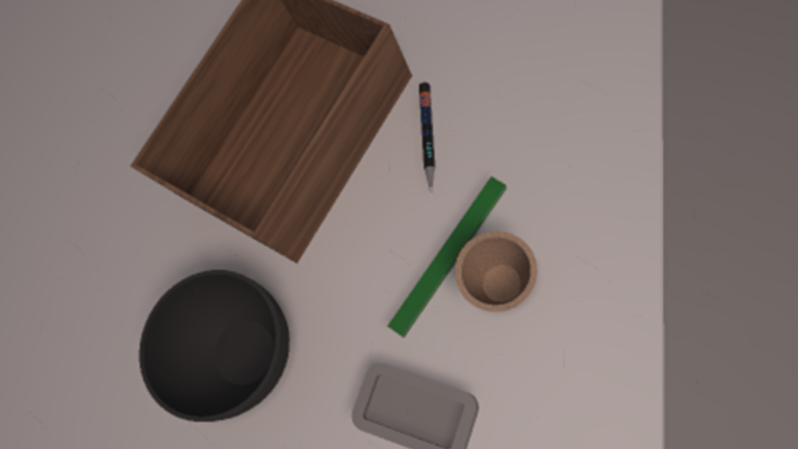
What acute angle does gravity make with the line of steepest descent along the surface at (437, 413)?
90°
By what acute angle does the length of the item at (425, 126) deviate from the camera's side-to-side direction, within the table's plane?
87°
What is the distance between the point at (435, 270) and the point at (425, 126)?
12.9cm
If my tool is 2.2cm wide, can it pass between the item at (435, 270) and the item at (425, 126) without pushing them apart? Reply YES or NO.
YES
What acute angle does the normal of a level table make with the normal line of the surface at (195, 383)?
54°
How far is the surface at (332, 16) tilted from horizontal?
90°
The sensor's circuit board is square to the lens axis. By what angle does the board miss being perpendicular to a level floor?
68°
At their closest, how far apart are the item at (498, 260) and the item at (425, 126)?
7.5cm
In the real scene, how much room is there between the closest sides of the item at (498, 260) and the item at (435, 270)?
1.9cm
